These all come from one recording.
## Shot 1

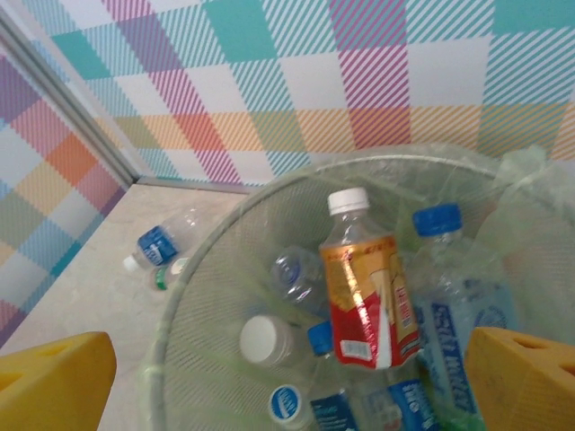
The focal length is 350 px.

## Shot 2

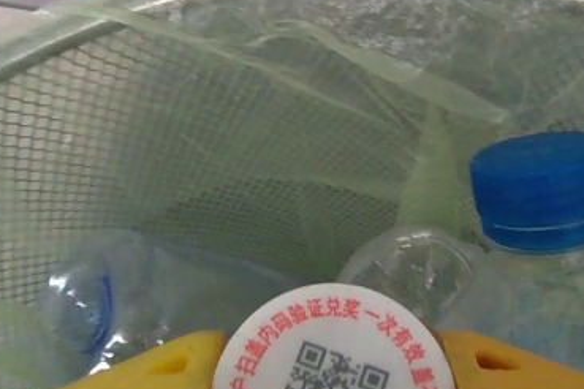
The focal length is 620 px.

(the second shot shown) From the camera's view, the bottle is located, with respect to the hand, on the right.
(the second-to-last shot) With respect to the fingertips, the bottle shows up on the right side of the frame.
